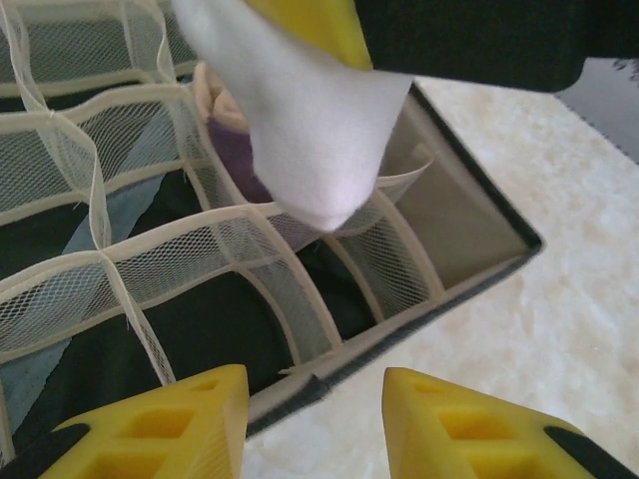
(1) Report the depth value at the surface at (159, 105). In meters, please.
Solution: 0.206 m
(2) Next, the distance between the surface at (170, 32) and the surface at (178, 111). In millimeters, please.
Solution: 84 mm
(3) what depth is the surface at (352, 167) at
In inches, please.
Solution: 3.6 in
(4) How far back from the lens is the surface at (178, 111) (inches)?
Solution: 8.4 in
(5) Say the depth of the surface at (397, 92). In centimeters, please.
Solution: 7.8 cm
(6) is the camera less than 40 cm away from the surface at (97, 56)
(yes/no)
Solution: Yes
